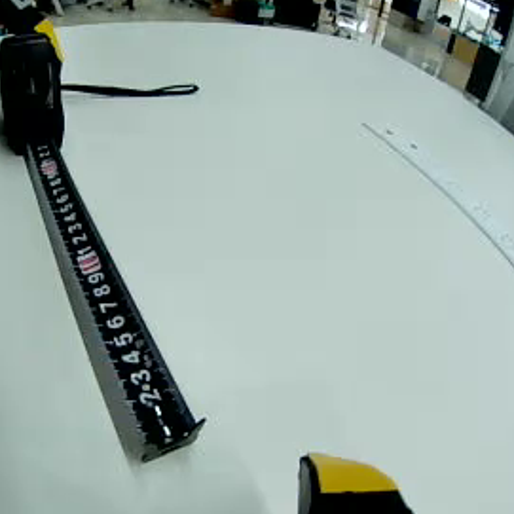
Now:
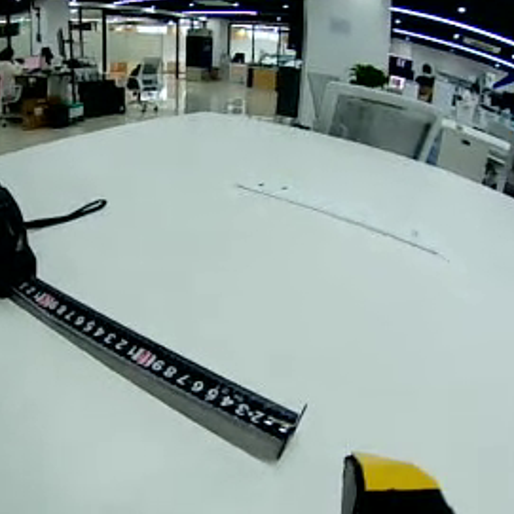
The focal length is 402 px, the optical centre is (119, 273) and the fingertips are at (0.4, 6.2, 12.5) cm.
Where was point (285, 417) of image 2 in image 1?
[179, 417]
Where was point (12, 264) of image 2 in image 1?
[40, 122]
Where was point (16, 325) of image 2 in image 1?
[10, 185]
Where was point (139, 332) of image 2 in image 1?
[101, 233]
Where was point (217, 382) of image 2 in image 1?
[138, 328]
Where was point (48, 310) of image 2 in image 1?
[44, 178]
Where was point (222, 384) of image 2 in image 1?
[142, 334]
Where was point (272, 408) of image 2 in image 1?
[172, 396]
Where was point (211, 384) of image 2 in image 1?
[131, 327]
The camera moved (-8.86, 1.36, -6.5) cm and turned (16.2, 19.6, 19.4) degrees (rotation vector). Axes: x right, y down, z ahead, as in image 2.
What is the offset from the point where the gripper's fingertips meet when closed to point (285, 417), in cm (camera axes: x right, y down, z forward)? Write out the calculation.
Match in image 1: (179, 417)
Lens distortion: too large to triangulate
Depth ≈ 19.3 cm
Right of the camera ≈ 8.9 cm
Down from the camera ≈ 7.7 cm
From the fingertips = (right, down, depth) − fingertips = (8.9, 7.7, 19.3) − (0.4, 6.2, 12.5) = (8.5, 1.5, 6.8) cm
Would the fingertips close on that exact spot? no
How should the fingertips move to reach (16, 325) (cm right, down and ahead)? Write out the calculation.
Match in image 1: (10, 185)
Lens distortion: small
Without the rotation = (10, 185) rotated by (-16.2, -19.6, -19.4) degrees = (-164, 368)
Parallax in x = -164 − 16 = -180 px
Pixels from centre = -164 − 119 = -283 px
Depth = (focal length × move right − pixels from centre × move ahead) ÷ parallax = (402 × (-8.86) − (-283) × (-6.5)) ÷ (-180) = (-3561.72 − 1839.5) ÷ (-180) = -5401.22 ÷ (-180) = 30.0 cm
Right of the camera ≈ -8.0 cm
Down from the camera ≈ 4.0 cm
From the fingertips = (right, down, depth) − fingertips = (-8.0, 4.0, 30.0) − (0.4, 6.2, 12.5) = (-8.4, -2.2, 17.5) cm
Would the fingertips close on that exact spot? no
